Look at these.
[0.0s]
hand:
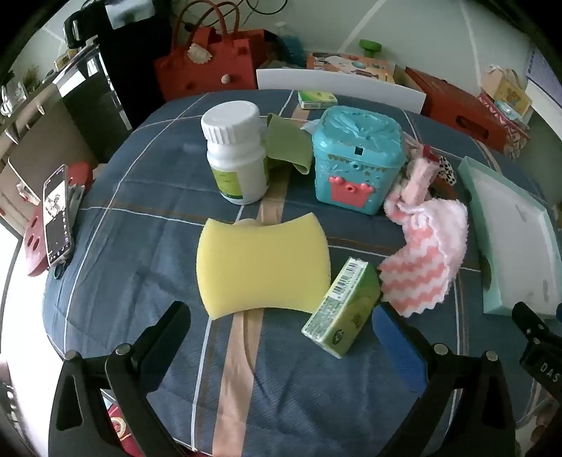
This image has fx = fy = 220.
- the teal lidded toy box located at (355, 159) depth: 155 mm
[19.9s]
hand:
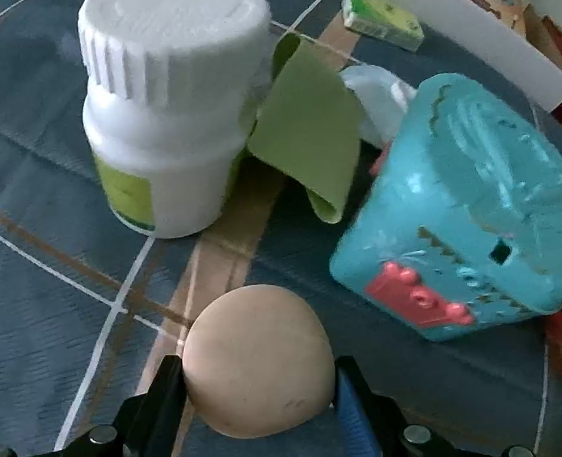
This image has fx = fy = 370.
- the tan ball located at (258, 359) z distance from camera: 104 mm
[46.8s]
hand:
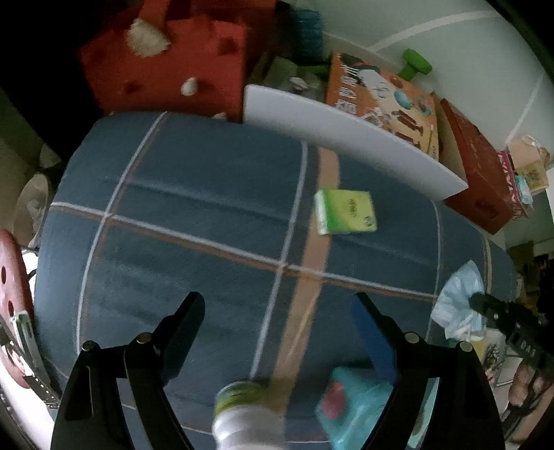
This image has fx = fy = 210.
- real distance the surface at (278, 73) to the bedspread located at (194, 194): 215 mm
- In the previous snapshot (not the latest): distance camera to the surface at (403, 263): 122 mm
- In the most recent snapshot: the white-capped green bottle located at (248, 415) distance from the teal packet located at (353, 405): 88 mm
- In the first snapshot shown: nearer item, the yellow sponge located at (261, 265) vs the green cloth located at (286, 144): The yellow sponge
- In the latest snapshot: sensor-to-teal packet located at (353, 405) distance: 129 mm
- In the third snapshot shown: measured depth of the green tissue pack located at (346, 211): 215 mm
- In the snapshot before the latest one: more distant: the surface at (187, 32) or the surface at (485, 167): The surface at (485, 167)
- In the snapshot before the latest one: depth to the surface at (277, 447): 126 mm
